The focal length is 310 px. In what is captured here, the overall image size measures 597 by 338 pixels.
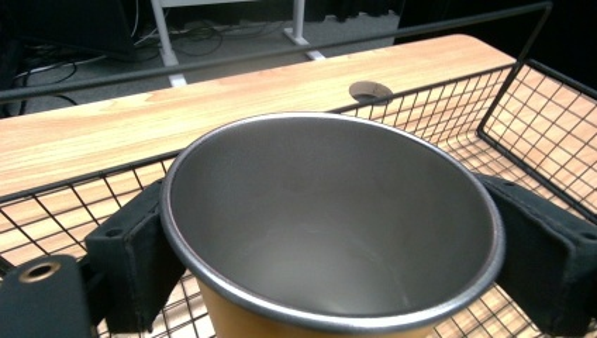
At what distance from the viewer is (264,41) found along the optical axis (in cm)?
175.9

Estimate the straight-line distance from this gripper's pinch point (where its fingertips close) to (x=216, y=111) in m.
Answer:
0.209

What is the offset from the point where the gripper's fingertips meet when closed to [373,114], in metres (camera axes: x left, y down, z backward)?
(-0.066, -0.063, -0.196)

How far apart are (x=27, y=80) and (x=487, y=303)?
182.9 cm

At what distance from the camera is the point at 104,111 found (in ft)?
0.919

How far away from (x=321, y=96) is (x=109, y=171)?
0.229 meters

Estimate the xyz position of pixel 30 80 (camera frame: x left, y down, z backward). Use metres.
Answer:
(1.199, -0.395, -1.355)

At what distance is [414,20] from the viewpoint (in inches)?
49.55

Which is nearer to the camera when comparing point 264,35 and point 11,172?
point 11,172

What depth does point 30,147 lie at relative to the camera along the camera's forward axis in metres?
0.243

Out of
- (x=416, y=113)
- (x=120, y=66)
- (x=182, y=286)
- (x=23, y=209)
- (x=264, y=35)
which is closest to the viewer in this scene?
(x=182, y=286)

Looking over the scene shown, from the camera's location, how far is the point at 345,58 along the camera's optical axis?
38.6 cm

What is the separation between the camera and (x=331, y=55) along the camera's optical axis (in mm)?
1706

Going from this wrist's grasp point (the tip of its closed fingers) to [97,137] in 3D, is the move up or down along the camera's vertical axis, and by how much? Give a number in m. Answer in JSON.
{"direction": "up", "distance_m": 0.035}

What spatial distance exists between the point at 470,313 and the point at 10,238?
28.5cm

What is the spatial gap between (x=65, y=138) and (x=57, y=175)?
0.042 metres

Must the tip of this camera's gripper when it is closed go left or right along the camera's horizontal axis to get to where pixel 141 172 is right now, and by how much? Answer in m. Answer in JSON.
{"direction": "left", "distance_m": 0.131}

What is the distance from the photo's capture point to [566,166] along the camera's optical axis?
0.910ft

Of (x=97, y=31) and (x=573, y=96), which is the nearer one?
(x=573, y=96)

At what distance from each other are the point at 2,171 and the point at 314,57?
156.0cm

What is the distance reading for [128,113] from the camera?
282 millimetres

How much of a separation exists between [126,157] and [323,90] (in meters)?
0.201

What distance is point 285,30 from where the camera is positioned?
6.020ft

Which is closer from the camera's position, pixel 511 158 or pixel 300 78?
pixel 511 158

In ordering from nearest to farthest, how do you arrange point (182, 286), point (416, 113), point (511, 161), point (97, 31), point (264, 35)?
point (182, 286) < point (511, 161) < point (416, 113) < point (97, 31) < point (264, 35)

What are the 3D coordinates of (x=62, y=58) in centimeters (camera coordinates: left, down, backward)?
(116.4, -54.7, -149.4)

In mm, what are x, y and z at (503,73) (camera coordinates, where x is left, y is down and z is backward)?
(-262, -122, -389)
